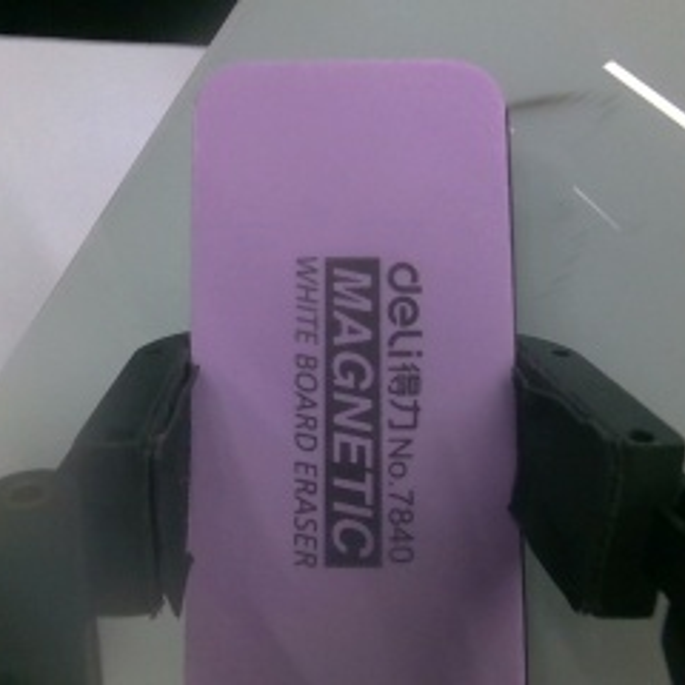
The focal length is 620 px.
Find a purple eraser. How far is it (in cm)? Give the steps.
Pixel: (355, 540)
Edges: (201, 373), (509, 373)
Span in the image = 509 − 201 = 308 px
True span ≈ 4.1 cm
Distance = focal length × true span ÷ span in the image = 620 × 4.1 ÷ 308 = 8.3 cm
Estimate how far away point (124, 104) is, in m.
0.424
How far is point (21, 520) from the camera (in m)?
0.061
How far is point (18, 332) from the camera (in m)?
0.286
